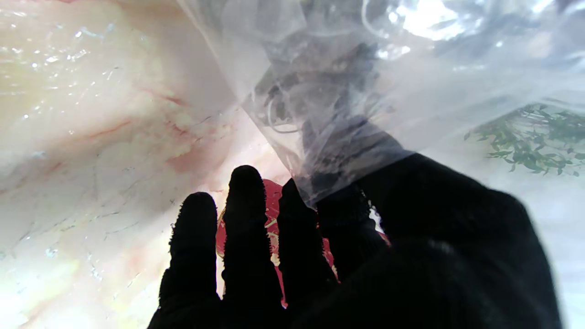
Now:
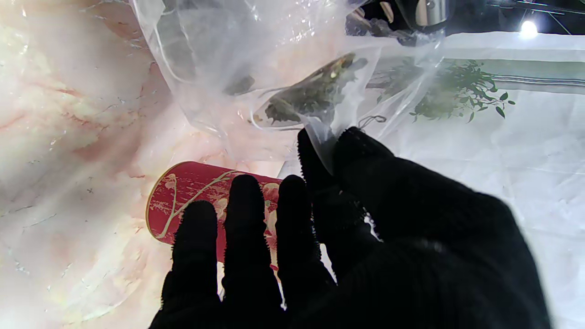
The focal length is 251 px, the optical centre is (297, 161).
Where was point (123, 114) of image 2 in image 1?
[218, 127]
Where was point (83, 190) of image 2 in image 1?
[166, 201]
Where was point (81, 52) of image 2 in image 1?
[194, 60]
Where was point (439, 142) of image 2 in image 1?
[550, 204]
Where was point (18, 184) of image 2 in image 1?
[111, 189]
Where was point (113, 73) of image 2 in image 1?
[218, 84]
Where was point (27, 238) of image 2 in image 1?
[107, 244]
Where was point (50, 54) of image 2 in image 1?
[166, 60]
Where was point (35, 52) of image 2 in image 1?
[154, 57]
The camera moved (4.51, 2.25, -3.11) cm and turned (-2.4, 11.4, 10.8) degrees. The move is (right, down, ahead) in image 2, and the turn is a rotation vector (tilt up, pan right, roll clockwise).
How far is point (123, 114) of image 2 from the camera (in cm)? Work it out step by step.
In image 1: (218, 127)
Lens distortion: small
Without the rotation = (218, 127) rotated by (2.4, -11.4, -10.8) degrees = (151, 135)
Shift in x = 151 - 123 = 28 px
Pixels from centre = 151 - 297 = -146 px
Depth = (focal length · move right - pixels from centre · move ahead) / shift = (251 · 4.51 - (-146) · (-3.11)) / 28 = (1132.01 - 454.06) / 28 = 677.95 / 28 = 24.2 cm
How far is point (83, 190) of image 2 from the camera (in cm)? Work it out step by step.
In image 1: (166, 201)
Lens distortion: small
Without the rotation = (166, 201) rotated by (2.4, -11.4, -10.8) degrees = (107, 227)
Shift in y = 227 - 190 = 37 px
Pixels from centre = 227 - 161 = 66 px
Depth = (focal length · move down - pixels from centre · move ahead) / shift = (251 · 2.25 - 66 · (-3.11)) / 37 = (564.75 - (-205.26)) / 37 = 770.01 / 37 = 20.8 cm
